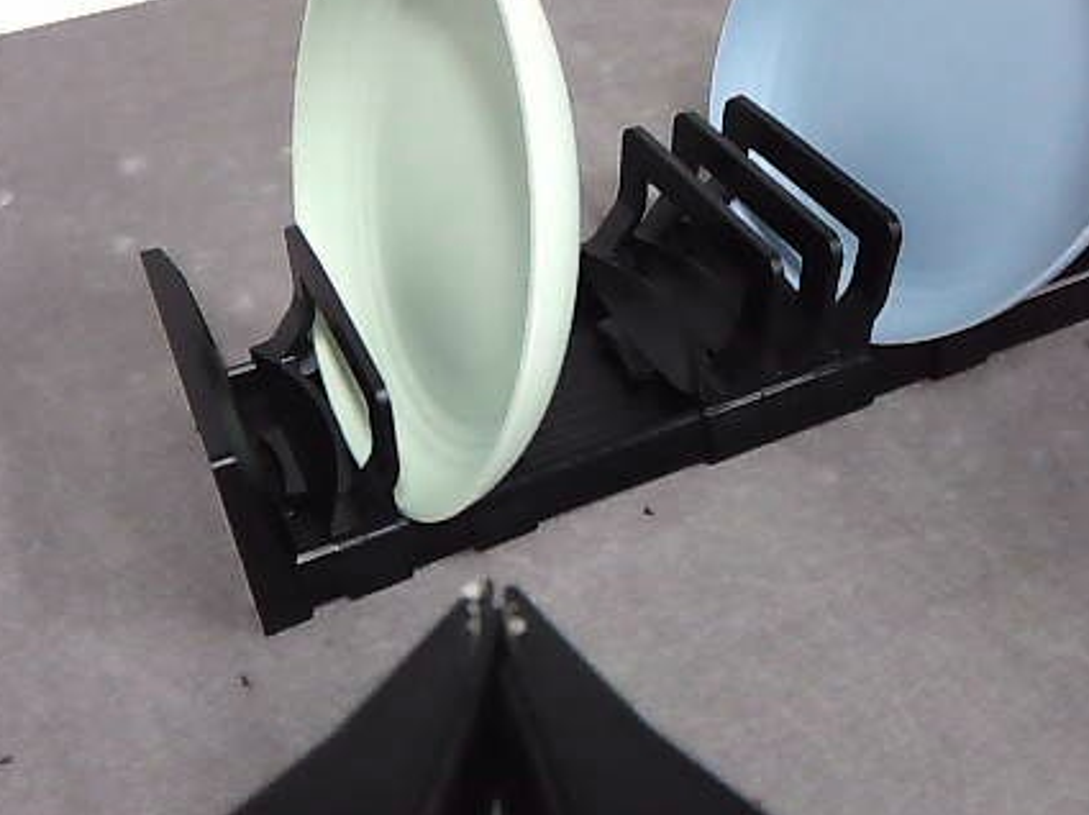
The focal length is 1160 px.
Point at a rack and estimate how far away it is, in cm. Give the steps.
Position in the image: (698, 357)
Edges: (686, 113), (792, 431)
Apparent size = sqrt((792 - 686)**2 + (431 - 113)**2) = 335 px
Real size ~ 13.0 cm
Distance = focal length * real size / apparent size = 1160 * 13.0 / 335 = 45.0 cm
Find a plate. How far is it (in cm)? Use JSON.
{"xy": [962, 3], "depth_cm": 43.3}
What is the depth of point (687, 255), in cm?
46.8
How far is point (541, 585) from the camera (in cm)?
38.6
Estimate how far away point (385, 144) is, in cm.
43.2
